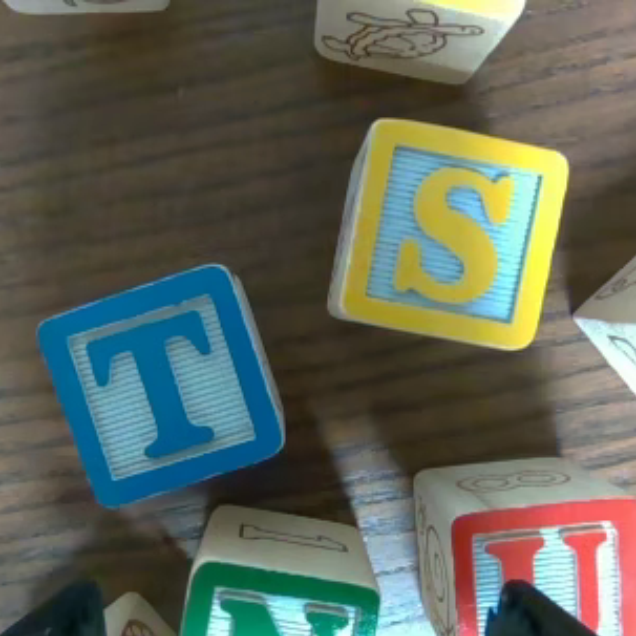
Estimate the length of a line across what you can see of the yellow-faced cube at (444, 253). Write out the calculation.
Actual size ≈ 3.0 cm
Edges: (429, 333), (468, 134)
Size in pixels = √((468 - 429)² + (333 - 134)²) = 203 px
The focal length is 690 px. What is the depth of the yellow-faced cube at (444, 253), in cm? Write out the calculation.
Distance = focal length · actual size / size in pixels = 690 · 3.0 / 203 = 10.2 cm
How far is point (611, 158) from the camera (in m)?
0.129
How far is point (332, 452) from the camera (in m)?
0.133
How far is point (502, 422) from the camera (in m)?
0.133
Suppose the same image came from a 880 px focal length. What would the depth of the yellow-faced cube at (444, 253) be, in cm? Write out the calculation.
Distance = focal length · actual size / size in pixels = 880 · 3.0 / 203 = 13.0 cm
